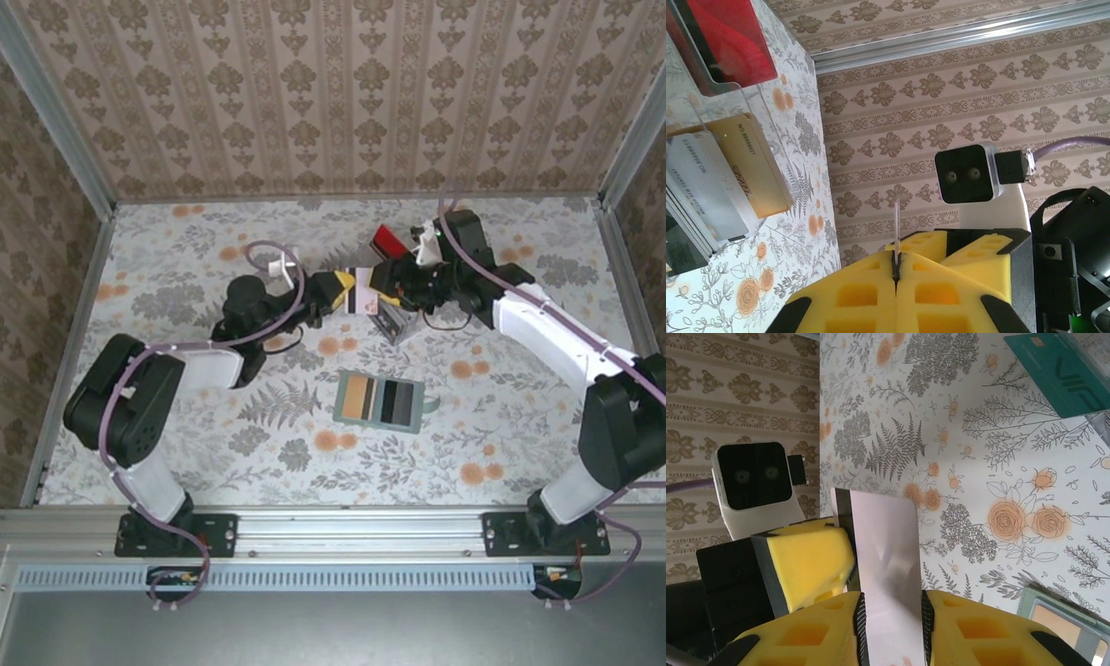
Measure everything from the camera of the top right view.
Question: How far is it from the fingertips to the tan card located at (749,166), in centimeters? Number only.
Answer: 16.1

